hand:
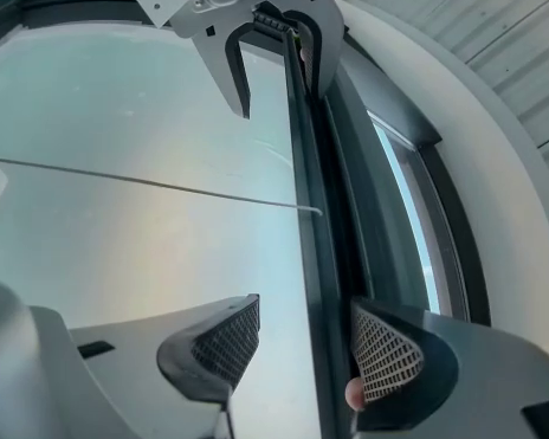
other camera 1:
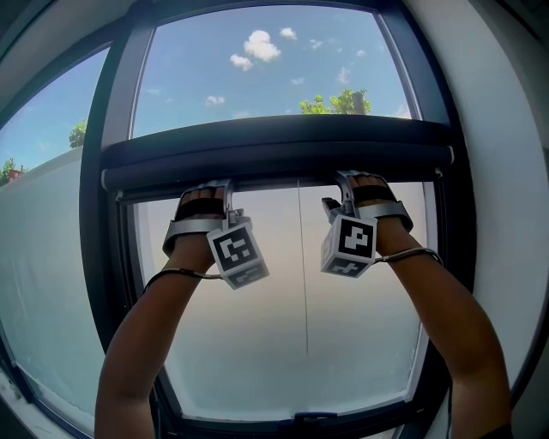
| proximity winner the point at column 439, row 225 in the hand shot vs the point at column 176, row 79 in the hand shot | The point at column 176, row 79 in the hand shot. |
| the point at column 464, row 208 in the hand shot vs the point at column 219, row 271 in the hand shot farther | The point at column 464, row 208 in the hand shot. |
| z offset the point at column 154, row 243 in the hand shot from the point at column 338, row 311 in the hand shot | 2.9 centimeters. |
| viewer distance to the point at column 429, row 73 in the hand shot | 57.6 centimeters. |
